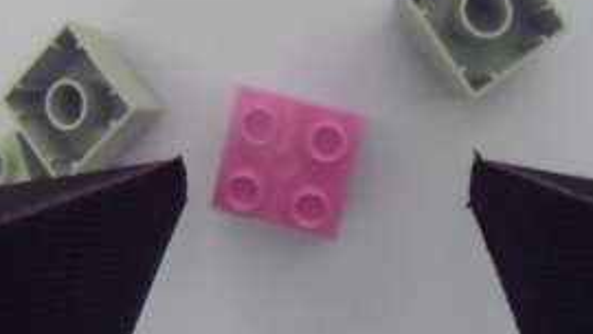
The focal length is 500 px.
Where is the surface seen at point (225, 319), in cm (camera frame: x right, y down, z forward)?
(-2.1, 4.7, 14.5)

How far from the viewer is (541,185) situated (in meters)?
0.080

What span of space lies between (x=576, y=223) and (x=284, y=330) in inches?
3.80

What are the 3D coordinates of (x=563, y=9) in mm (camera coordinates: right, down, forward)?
(78, -42, 125)

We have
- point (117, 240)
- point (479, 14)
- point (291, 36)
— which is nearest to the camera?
point (117, 240)

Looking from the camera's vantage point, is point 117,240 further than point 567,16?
No

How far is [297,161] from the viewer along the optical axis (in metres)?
0.118

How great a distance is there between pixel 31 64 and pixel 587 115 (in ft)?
0.515

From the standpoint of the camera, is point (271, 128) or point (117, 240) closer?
point (117, 240)

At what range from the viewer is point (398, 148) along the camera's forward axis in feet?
0.441

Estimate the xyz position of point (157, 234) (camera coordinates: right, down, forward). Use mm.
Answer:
(-29, 15, 103)

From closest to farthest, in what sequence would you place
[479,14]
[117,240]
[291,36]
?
1. [117,240]
2. [479,14]
3. [291,36]

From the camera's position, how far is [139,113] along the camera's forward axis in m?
0.121

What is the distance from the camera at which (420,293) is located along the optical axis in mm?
139

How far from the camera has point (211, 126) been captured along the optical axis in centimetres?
13.9

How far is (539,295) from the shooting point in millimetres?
81

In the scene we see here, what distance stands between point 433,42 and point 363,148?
38 mm

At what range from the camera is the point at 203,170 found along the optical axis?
5.53 inches

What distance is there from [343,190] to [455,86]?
0.123ft

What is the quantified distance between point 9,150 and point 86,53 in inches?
1.46

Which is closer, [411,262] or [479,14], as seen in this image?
[479,14]

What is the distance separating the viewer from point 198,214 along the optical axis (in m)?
0.142

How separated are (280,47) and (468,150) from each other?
60mm
